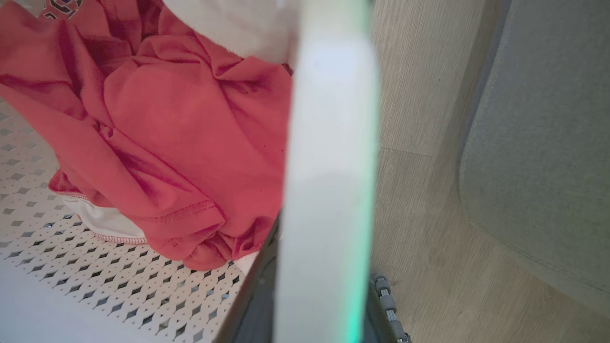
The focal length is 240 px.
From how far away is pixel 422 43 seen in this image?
0.364m

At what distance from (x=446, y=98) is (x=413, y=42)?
10.4cm

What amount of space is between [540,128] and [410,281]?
0.343 metres

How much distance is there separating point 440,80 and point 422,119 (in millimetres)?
65

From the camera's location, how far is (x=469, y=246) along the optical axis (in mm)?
407

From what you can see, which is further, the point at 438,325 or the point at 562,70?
the point at 438,325

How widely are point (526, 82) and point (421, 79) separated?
177 mm

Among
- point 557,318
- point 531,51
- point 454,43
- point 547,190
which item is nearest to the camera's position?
point 547,190

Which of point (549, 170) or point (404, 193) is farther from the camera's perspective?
point (404, 193)

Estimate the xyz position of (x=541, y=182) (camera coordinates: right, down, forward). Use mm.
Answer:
(181, 9, 173)

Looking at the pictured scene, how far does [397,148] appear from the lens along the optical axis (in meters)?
0.392

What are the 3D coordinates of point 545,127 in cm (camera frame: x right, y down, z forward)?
(19.3, -3.4, 17.9)

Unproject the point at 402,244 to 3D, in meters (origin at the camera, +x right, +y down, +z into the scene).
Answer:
(0.175, 0.133, 0.417)

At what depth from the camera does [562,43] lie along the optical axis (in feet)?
0.596

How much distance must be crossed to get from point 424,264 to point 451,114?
0.870 ft

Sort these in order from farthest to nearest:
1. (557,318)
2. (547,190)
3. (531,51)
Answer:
(557,318)
(531,51)
(547,190)

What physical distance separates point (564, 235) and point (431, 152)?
9.86 inches

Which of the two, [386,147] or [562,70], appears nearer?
[562,70]

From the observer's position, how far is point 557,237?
6.10 inches

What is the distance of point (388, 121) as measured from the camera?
0.387 metres

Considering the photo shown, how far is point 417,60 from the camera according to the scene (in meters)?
0.369

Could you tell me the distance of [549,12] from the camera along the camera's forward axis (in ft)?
0.661

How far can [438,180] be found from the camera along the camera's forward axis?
0.392 meters
